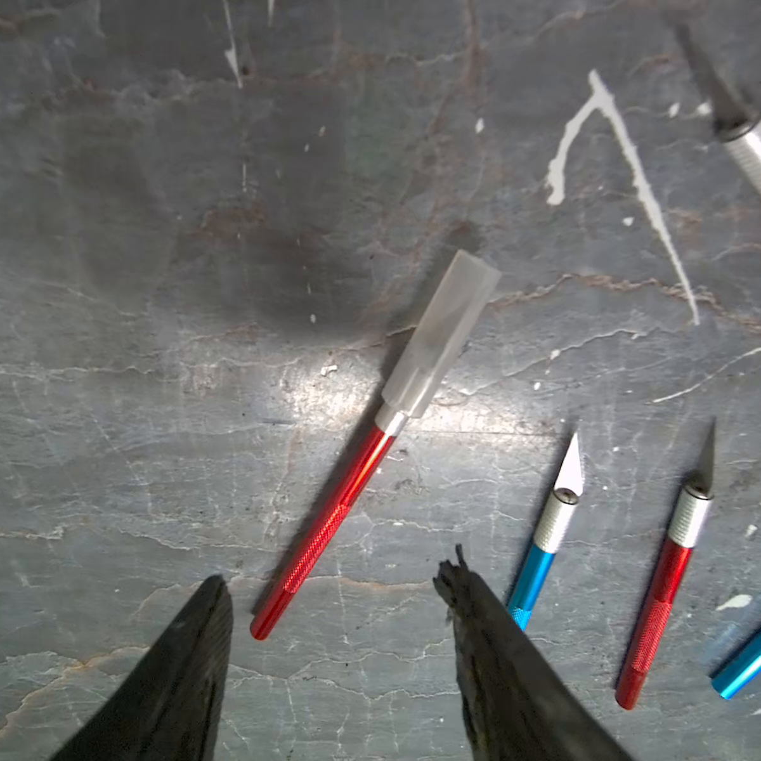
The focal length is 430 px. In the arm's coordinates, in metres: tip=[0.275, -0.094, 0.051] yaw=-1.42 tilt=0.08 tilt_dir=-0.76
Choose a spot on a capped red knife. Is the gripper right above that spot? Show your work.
Capped red knife: at (328, 520)
Going straight down, the gripper lands at: (335, 498)
Offset right in the picture: about -0.002 m
Offset up in the picture: about -0.008 m
Picture right, in the arm's axes = (cos(yaw), sin(yaw)) = (cos(-1.42), sin(-1.42)) = (0.150, -0.989)
Picture up, in the arm's axes = (-sin(yaw), cos(yaw)) = (0.989, 0.150)
Move = offset right * picture right + offset up * picture up = -0.002 * (0.150, -0.989) + (-0.008) * (0.989, 0.150) = (-0.008, 0.001) m
New position = tip + move = (0.275, -0.094) + (-0.008, 0.001) = (0.267, -0.093) m
Length of the move = sqrt((-0.008)^2 + 0.001^2) = 0.008 m
Lined up (within 0.02 m)? 0.008 < 0.02, so yes
